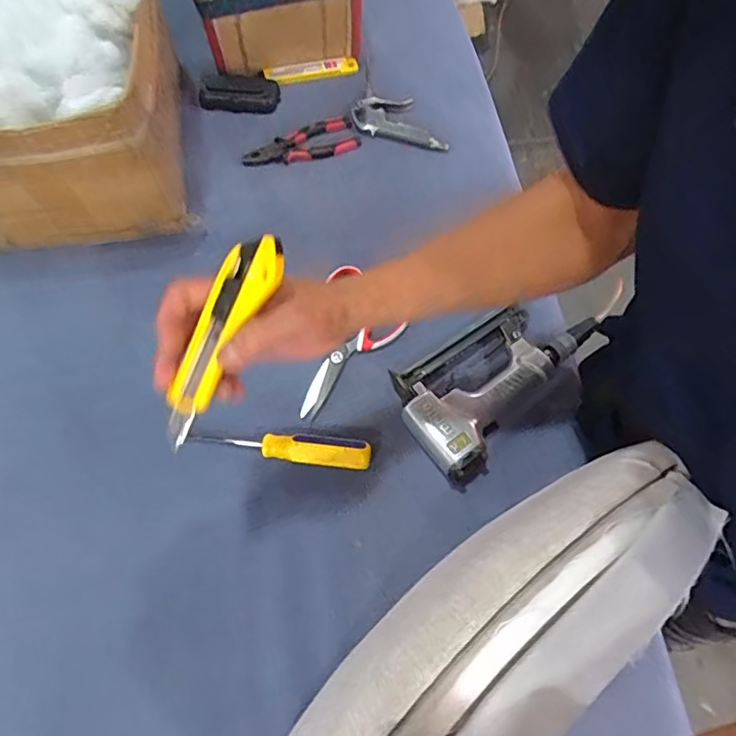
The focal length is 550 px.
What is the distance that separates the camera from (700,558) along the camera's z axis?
35.5 cm

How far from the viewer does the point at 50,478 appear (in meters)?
0.564

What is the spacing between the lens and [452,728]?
327 millimetres

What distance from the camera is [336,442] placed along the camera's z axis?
0.574 m

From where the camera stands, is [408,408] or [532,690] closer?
[532,690]

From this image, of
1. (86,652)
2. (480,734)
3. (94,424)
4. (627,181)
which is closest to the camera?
(480,734)

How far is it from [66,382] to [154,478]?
0.489 ft

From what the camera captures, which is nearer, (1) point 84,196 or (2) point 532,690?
(2) point 532,690

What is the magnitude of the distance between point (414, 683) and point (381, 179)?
0.621m

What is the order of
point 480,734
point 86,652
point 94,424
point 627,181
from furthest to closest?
point 94,424
point 86,652
point 627,181
point 480,734

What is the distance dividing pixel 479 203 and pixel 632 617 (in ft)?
2.022

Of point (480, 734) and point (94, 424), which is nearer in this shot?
point (480, 734)

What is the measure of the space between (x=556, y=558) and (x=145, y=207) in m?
0.561

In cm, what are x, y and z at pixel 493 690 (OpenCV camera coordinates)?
(7.6, 19.6, 33.4)

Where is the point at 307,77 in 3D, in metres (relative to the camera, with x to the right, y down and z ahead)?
(-0.086, -0.410, 0.780)

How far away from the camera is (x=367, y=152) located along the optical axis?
74.4 cm

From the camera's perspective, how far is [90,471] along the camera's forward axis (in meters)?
0.574

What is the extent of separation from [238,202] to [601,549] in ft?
1.875

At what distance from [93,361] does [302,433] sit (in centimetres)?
25.6

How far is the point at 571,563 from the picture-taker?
0.364 metres

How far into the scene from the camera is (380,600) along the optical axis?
1.810 feet

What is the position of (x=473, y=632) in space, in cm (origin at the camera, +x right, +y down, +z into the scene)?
(6.7, 16.8, 35.0)

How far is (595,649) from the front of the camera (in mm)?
336
